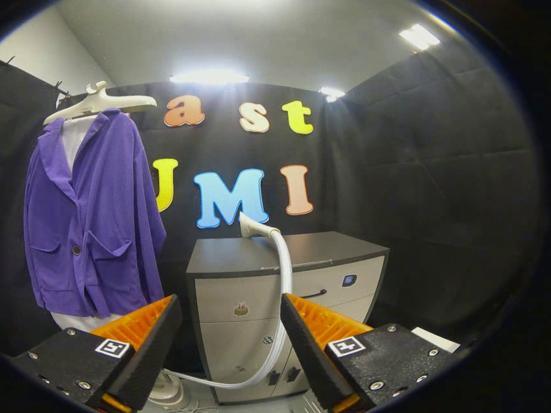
- Compute the depth of the purple jacket located at (92, 226) in camera coordinates. Use centimetres. Roughly is fine.
- 30 centimetres
- Compute the depth of the grey cabinet located at (327, 251) in camera coordinates. Use centimetres. Roughly is fine.
- 51 centimetres
- Compute the depth of the point at (325, 92) in camera coordinates. Use centimetres. Roughly is fine.
- 129 centimetres
